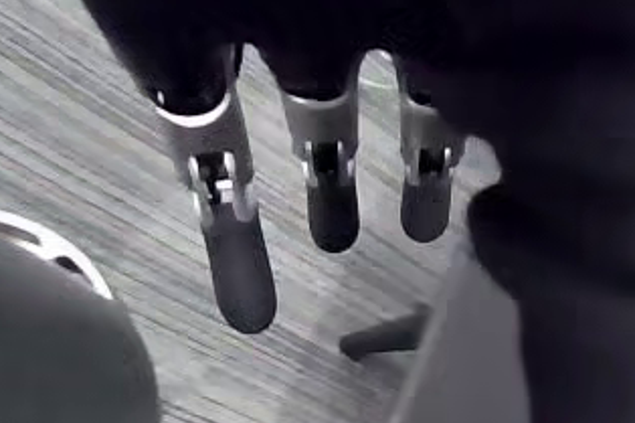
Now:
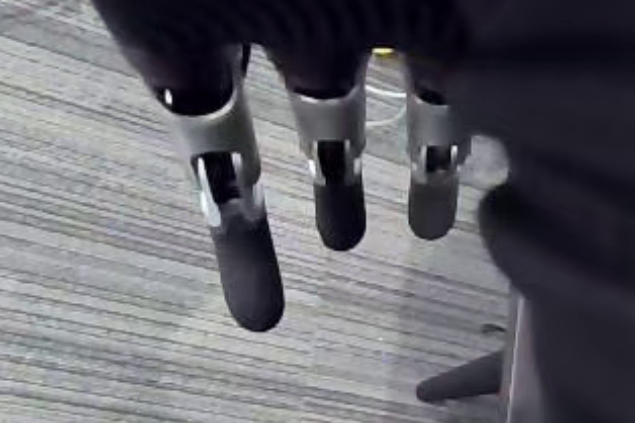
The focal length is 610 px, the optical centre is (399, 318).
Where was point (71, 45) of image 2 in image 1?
out of view
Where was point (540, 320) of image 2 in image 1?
on the gripper
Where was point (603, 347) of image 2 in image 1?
on the gripper
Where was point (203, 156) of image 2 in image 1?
on the gripper
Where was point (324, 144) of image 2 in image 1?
on the gripper
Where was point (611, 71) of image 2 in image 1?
on the gripper
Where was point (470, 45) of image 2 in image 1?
on the gripper
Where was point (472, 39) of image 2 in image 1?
on the gripper
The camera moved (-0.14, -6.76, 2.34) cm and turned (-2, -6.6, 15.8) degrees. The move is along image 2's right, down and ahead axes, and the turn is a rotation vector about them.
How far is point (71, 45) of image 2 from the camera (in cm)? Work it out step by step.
In image 1: out of view, so can't triangulate
Depth by eye ≈ 57.4 cm
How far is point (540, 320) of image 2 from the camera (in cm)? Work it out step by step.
In image 1: it moves with the camera, so can't triangulate
Depth by eye ≈ 6.9 cm
